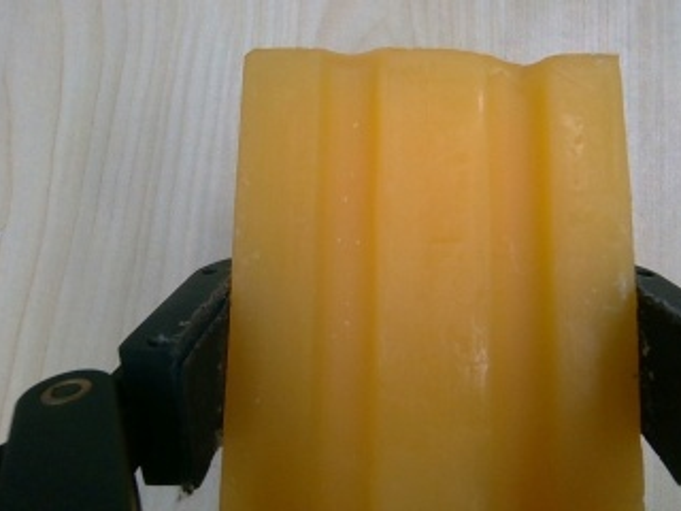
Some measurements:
Operator: distance camera point <520, 471>
Robot: about 6.9 cm
Operator: What's the z-distance of point <284, 135> from the camera?
Robot: about 7.8 cm
Operator: What's the depth to point <477, 409>?
Robot: about 7.0 cm
Operator: How far is point <575, 416> from where the picture was taken?
Robot: about 6.9 cm
Operator: What depth would a depth sensor at the camera report for point <328, 382>?
Robot: about 7.3 cm
Operator: Given 20 cm, is point <554, 260> nearer the camera than that?
Robot: yep
